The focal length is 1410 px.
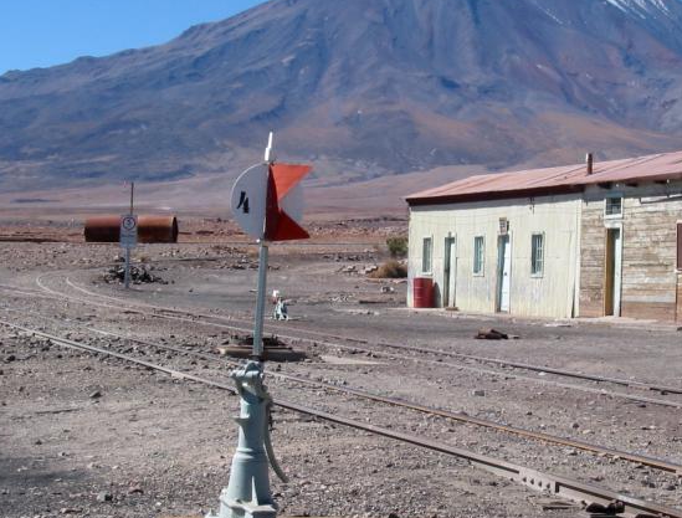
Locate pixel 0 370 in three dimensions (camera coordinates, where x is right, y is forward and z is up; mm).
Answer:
(-4324, 18375, -1422)

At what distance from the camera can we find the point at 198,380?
17.0m

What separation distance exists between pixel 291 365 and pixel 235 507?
39.3 feet

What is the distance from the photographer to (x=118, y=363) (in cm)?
1931

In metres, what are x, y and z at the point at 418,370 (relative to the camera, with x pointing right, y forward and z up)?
(1.06, 19.40, -1.54)

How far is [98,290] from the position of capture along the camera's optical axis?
4561 cm

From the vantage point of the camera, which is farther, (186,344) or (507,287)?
(507,287)

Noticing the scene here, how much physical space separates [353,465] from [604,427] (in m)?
3.55

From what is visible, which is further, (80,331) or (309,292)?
(309,292)

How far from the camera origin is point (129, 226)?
44.8 m

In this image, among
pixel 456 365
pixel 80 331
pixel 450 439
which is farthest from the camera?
pixel 80 331

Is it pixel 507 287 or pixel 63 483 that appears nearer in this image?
pixel 63 483

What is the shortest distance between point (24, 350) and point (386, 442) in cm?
1069

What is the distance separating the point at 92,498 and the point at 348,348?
14.1m

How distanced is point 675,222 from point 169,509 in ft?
76.6

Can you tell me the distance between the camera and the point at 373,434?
486 inches

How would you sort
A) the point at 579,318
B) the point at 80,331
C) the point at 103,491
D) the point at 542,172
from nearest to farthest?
the point at 103,491 < the point at 80,331 < the point at 579,318 < the point at 542,172

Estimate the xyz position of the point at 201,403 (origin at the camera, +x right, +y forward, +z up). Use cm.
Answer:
(-144, 1486, -150)

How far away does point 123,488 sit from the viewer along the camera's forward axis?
9.76 metres

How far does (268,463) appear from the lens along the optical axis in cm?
857

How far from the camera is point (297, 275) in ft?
199

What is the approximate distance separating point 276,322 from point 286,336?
4952 millimetres

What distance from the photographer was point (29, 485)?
999cm
